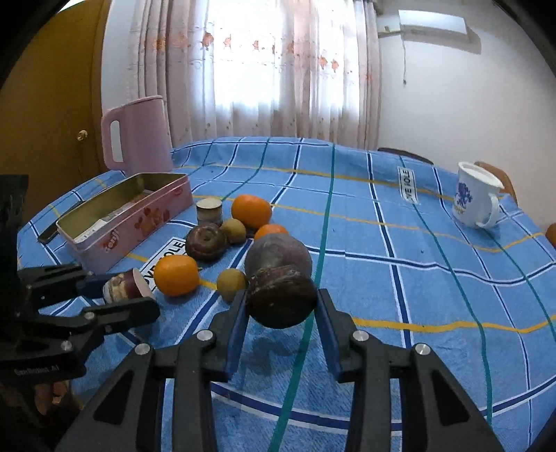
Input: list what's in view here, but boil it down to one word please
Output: fruit
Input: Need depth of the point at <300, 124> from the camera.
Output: Roughly 140.4 cm
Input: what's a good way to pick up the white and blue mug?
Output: gently, by its handle
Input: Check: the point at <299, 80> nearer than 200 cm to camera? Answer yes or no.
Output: Yes
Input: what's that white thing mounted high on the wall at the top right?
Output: an air conditioner
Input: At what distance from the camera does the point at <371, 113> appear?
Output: Roughly 188.2 cm
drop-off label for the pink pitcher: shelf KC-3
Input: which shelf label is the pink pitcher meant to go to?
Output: shelf KC-3
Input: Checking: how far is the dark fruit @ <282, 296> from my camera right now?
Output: Roughly 10.0 cm
